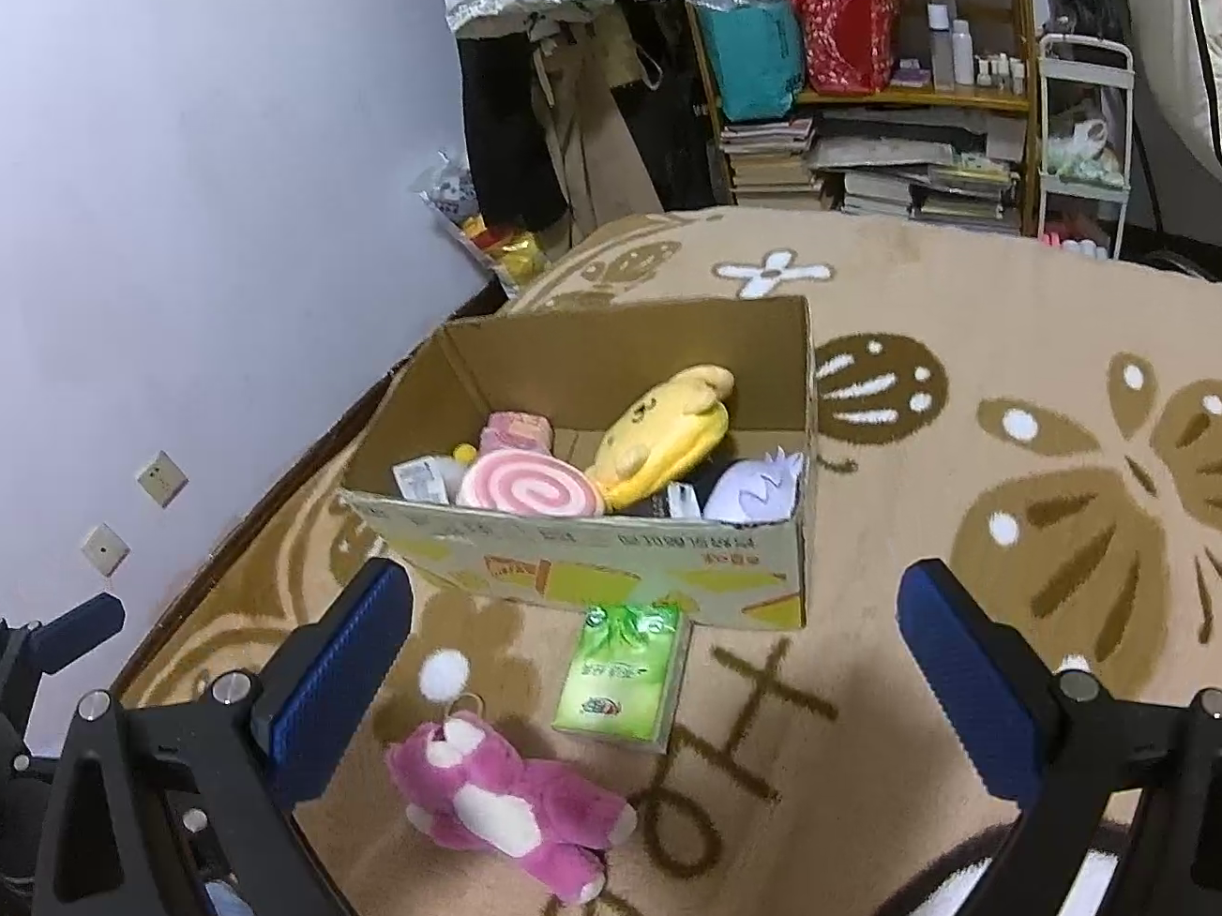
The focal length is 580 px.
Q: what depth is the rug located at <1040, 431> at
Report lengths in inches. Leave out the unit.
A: 12.7
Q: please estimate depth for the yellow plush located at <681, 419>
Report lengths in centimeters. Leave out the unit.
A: 31.5
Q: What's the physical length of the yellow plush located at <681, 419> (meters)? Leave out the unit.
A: 0.103
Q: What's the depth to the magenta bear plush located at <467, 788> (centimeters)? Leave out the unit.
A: 20.7
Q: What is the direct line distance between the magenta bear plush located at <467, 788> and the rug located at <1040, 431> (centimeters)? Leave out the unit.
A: 39.1
